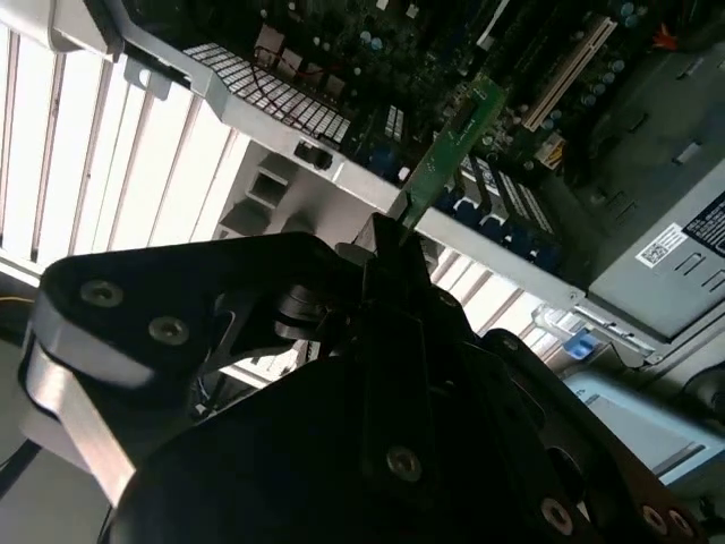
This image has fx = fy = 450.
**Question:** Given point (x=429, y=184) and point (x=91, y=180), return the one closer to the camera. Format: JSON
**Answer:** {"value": "point (x=429, y=184)"}

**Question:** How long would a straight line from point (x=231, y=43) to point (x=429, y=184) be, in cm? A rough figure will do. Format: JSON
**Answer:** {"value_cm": 24}

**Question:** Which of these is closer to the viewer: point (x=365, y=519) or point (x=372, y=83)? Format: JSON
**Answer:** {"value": "point (x=365, y=519)"}

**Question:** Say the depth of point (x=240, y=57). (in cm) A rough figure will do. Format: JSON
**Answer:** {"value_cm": 31}

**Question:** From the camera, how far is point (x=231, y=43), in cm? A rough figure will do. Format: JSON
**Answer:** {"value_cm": 33}

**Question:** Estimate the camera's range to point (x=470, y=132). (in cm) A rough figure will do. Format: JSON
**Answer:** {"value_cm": 15}

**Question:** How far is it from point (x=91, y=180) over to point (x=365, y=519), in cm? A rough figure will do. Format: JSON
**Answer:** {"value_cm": 49}

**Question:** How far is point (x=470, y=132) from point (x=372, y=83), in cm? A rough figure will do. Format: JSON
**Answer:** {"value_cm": 23}

